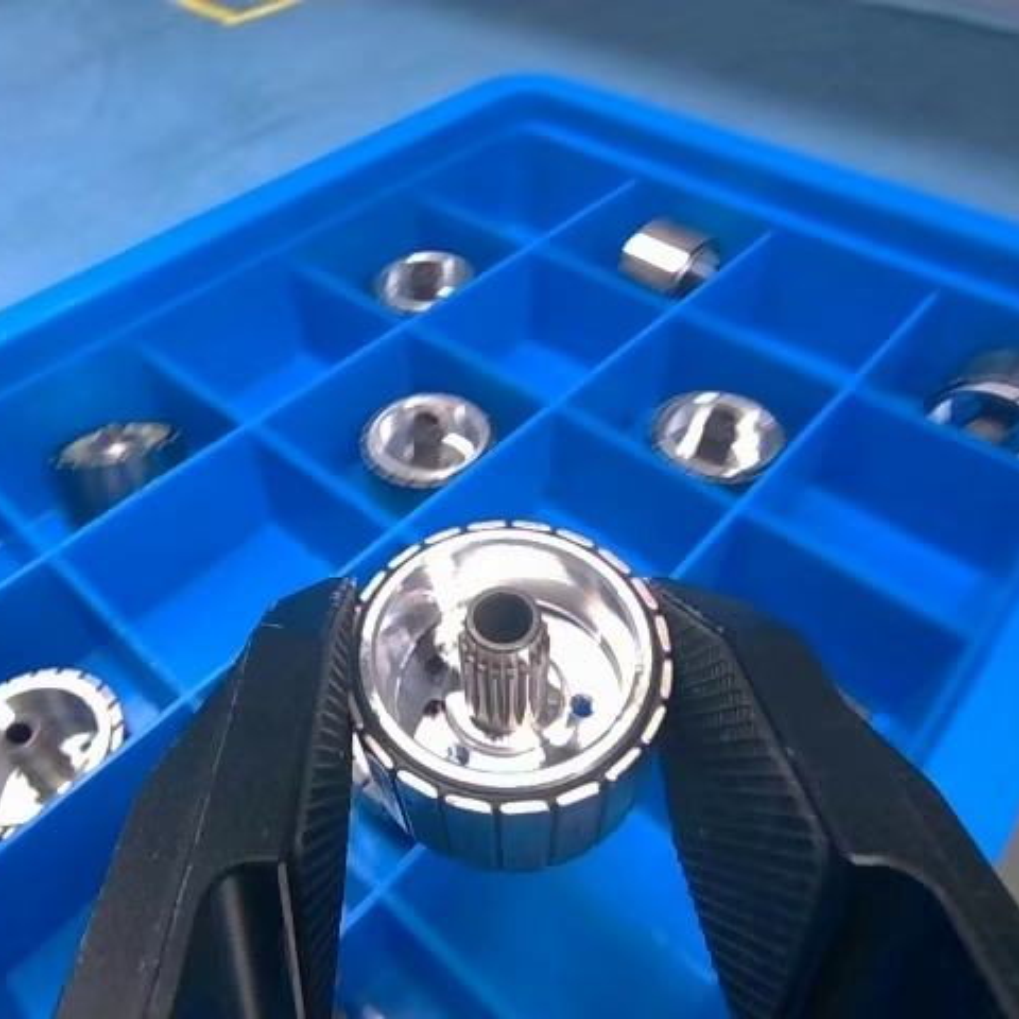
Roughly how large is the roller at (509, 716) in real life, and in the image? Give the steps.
Real size ≈ 3.7 cm
Endpoints: (497, 866), (526, 525)
Size in pixels = √((526 - 497)² + (866 - 525)²) = 342 px
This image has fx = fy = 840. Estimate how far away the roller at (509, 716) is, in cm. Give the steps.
Depth = focal length · real size / size in pixels = 840 · 3.7 / 342 = 9.1 cm
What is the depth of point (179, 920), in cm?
5.5
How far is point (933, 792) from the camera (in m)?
0.062
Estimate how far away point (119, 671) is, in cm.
19.6
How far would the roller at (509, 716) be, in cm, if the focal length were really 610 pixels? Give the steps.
Depth = focal length · real size / size in pixels = 610 · 3.7 / 342 = 6.6 cm
